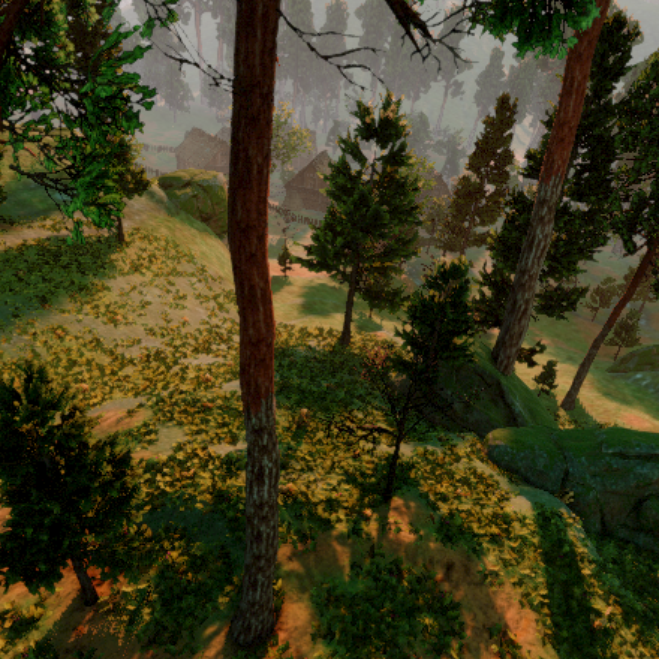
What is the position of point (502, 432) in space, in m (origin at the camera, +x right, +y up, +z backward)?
(7.52, -4.48, -19.93)

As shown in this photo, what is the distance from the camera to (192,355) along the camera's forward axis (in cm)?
2612

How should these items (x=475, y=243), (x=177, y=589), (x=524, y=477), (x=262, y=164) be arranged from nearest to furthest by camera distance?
(x=262, y=164) < (x=177, y=589) < (x=524, y=477) < (x=475, y=243)

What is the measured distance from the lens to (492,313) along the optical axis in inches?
1337

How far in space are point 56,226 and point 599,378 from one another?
45.9 metres

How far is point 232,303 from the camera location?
36998 mm

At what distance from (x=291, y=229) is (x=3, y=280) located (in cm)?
5545

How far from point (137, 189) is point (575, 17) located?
32.6 metres

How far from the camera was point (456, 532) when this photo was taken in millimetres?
12692

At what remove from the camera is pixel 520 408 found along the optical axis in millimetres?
25569

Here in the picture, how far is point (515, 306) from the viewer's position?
26485 mm

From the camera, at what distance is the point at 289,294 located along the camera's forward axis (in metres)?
49.4

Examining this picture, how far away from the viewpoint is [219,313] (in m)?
34.3

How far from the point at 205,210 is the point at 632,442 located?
37166mm

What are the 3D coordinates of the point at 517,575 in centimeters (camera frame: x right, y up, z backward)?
(497, -651, -1177)

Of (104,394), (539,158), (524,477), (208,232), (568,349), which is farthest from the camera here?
(568,349)

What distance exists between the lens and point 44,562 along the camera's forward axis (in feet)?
27.6

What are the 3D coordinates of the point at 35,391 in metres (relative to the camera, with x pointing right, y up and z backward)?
(-4.73, -1.05, -8.05)

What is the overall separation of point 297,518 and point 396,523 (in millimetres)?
2637

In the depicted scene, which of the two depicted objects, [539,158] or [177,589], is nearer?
[177,589]

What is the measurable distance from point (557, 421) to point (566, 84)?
73.4 feet

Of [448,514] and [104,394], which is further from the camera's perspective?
[104,394]

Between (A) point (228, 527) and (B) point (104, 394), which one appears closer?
(A) point (228, 527)
